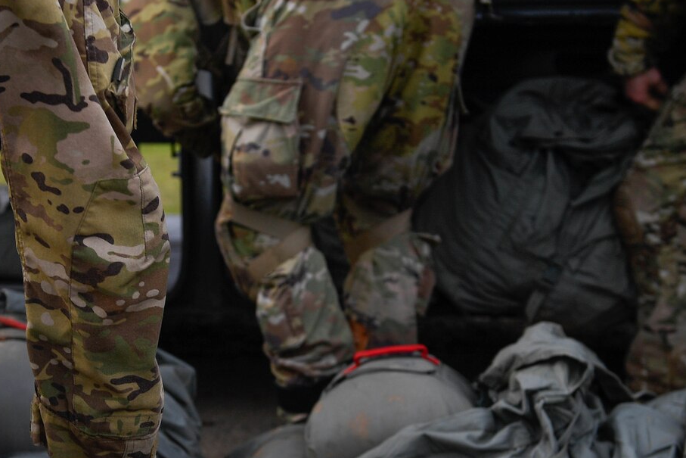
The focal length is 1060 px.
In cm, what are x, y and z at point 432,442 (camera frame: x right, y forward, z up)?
(18, 213, -43)

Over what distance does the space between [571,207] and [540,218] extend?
0.36ft

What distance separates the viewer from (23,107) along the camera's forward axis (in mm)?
1139

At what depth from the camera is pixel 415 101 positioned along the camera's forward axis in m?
2.66

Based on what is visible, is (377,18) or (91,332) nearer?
(91,332)

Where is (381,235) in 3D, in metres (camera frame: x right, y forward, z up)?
(0.10, 2.81, -0.02)

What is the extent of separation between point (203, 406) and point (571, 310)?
1.11 meters

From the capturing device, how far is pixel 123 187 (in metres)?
1.19

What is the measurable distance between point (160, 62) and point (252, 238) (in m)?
0.50

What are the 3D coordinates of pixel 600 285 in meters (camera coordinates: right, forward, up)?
(0.72, 3.00, -0.16)

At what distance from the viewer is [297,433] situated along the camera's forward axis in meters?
2.47

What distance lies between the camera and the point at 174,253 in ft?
11.5

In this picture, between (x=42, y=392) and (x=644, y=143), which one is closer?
(x=42, y=392)

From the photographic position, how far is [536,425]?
2143 mm

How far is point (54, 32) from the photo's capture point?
1.10m

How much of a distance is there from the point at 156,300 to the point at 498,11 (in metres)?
1.86

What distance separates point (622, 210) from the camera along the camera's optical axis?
9.79ft

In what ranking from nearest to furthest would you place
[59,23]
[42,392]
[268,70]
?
1. [59,23]
2. [42,392]
3. [268,70]

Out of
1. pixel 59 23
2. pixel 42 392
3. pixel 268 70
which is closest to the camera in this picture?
pixel 59 23

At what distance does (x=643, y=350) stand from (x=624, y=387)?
62 centimetres

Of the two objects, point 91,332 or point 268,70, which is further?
point 268,70

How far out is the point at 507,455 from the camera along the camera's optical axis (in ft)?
6.85

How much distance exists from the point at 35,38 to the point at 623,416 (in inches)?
61.6
